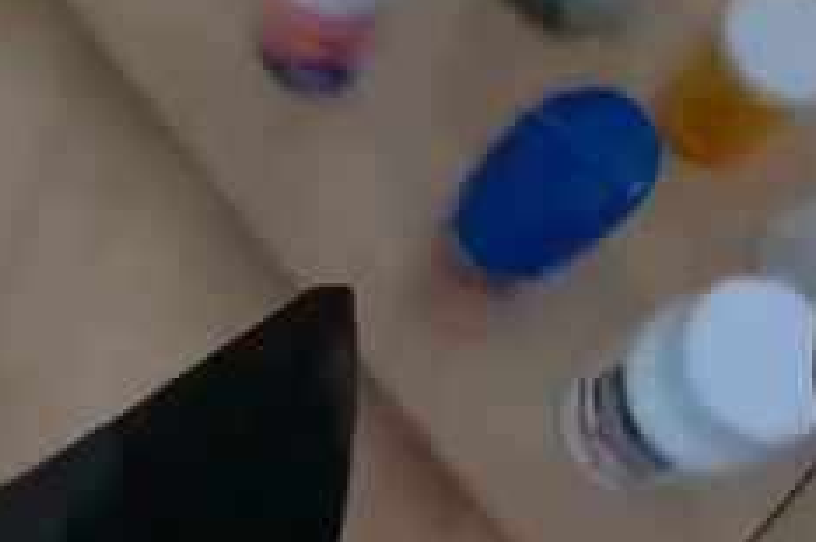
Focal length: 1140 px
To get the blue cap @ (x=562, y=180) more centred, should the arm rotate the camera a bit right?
yes
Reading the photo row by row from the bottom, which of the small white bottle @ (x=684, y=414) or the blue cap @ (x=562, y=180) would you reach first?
the small white bottle
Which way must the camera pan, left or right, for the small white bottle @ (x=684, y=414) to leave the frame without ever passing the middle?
left
